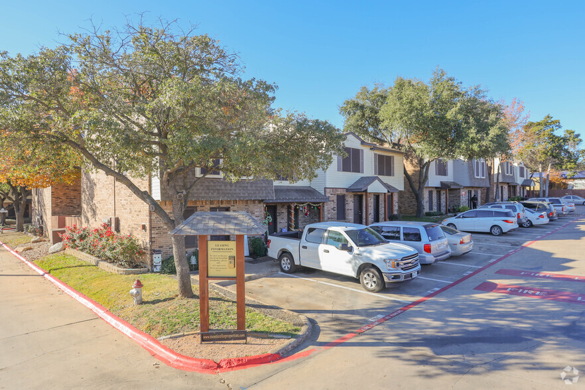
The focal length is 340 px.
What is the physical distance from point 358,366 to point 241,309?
2411 millimetres

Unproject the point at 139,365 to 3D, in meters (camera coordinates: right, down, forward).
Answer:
(-2.65, 2.95, 5.85)

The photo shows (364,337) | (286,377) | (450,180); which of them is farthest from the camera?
(450,180)

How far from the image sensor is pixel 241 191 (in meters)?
14.7

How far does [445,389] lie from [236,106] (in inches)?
334

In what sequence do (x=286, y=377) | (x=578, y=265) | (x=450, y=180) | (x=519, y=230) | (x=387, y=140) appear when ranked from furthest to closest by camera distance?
(x=450, y=180)
(x=387, y=140)
(x=519, y=230)
(x=578, y=265)
(x=286, y=377)

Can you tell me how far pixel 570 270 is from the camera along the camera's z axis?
452 inches

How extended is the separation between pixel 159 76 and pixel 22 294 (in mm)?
7807

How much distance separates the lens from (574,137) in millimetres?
49031

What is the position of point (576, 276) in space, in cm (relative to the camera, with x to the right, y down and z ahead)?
(904, 260, 1071)

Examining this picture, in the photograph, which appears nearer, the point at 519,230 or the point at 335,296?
the point at 335,296

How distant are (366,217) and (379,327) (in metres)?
16.1

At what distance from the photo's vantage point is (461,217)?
21.1 metres

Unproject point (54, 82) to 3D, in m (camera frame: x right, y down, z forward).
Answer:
(-6.22, -2.93, 8.78)

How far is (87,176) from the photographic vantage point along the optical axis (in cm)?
1791

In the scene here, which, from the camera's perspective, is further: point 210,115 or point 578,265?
point 578,265

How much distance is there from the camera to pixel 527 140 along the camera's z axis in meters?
41.2

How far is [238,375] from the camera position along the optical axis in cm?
541

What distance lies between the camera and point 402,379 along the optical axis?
16.9ft

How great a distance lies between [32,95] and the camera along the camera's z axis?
28.5ft

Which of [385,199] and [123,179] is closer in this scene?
[123,179]

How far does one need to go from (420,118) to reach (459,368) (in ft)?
64.8

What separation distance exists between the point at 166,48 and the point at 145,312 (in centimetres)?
681
